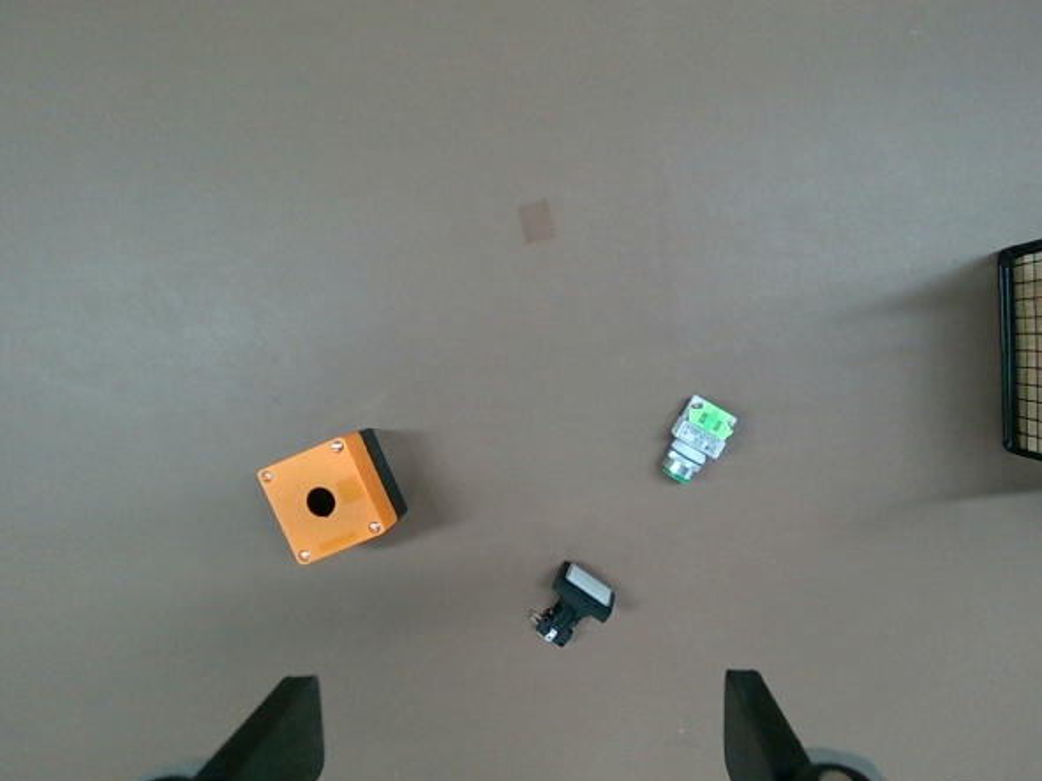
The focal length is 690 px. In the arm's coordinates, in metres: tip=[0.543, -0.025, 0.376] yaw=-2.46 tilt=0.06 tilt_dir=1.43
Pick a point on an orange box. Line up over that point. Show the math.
Orange box: at (335, 498)
Going straight down, the gripper lands at: (579, 445)
Gap right in the image ~ -0.174 m
Gap up in the image ~ -0.025 m
Image right, in the arm's axes = (cos(yaw), sin(yaw)) = (cos(-2.46), sin(-2.46)) = (-0.777, -0.630)
Image up, in the arm's axes = (-sin(yaw), cos(yaw)) = (0.630, -0.777)
Move = gap right * image right + gap up * image up = -0.174 * (-0.777, -0.630) + (-0.025) * (0.630, -0.777) = (0.119, 0.129) m
New position = tip + move = (0.543, -0.025) + (0.119, 0.129) = (0.662, 0.104) m
Distance to move = sqrt(0.119**2 + 0.129**2) = 0.176 m
Already lined up (within 0.02 m)? 0.176 >= 0.02, so no
